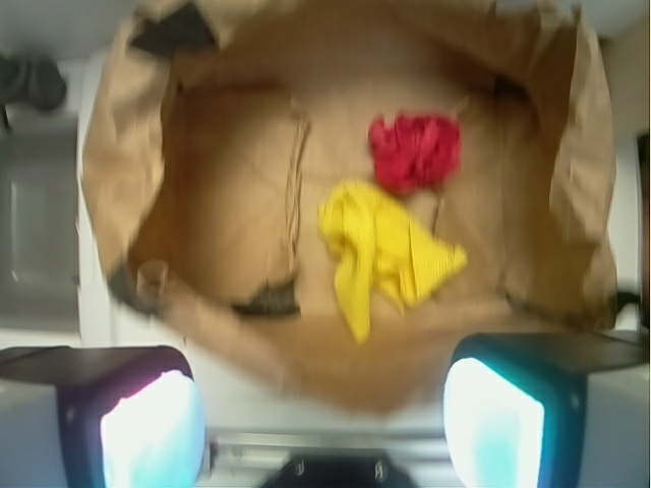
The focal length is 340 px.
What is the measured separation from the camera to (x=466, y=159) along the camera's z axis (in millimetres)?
249

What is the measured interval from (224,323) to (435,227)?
0.600 feet

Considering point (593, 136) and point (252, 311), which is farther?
point (252, 311)

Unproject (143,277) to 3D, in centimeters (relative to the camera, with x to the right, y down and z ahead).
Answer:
(-6.1, 1.0, 12.2)

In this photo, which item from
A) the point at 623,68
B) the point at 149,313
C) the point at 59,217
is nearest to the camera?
the point at 149,313

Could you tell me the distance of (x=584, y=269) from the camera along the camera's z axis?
14.6cm

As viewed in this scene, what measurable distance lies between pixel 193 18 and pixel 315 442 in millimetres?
285

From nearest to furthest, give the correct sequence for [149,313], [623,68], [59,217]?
[149,313] → [623,68] → [59,217]

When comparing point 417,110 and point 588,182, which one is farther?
point 417,110

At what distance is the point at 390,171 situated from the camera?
0.716 ft

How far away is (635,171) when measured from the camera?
0.253 m

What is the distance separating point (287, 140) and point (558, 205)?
17.7cm

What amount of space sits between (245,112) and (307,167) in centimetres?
6.2

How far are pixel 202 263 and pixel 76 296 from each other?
119mm

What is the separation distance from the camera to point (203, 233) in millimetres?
250

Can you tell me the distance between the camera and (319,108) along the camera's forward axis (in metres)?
0.251

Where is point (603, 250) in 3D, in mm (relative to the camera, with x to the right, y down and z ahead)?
(131, 1, 139)

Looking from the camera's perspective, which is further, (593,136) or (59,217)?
(59,217)

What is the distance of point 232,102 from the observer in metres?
0.249

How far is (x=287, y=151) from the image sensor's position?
0.820 ft

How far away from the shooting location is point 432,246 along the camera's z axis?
223 millimetres

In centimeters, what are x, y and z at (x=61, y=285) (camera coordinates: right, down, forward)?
(-21.0, 3.1, 27.2)

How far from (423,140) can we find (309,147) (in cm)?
8.3
